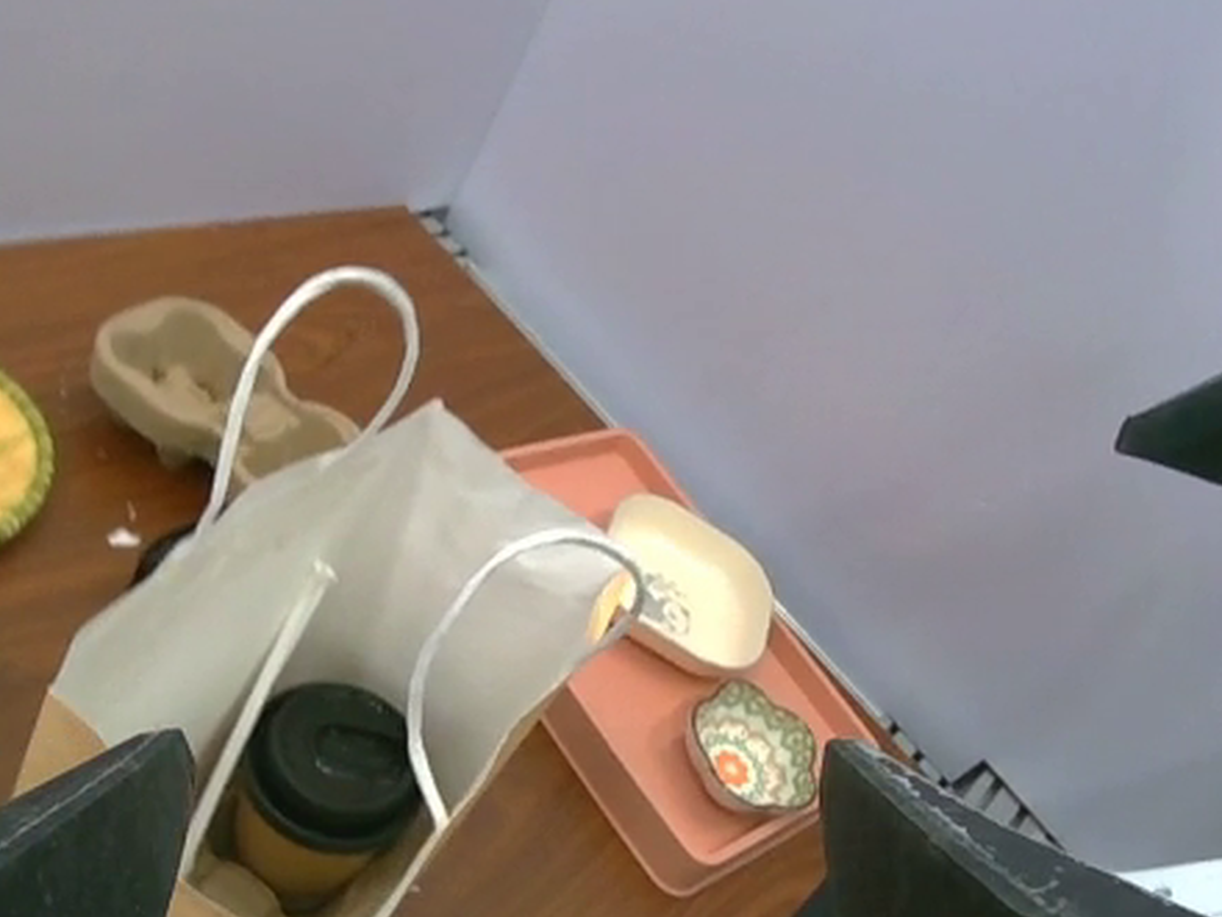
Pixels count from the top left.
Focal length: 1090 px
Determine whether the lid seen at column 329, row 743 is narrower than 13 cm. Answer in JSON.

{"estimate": true}

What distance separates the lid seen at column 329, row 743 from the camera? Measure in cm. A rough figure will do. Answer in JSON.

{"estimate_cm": 50}

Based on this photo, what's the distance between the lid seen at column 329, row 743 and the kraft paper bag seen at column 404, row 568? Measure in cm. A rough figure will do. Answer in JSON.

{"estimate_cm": 9}

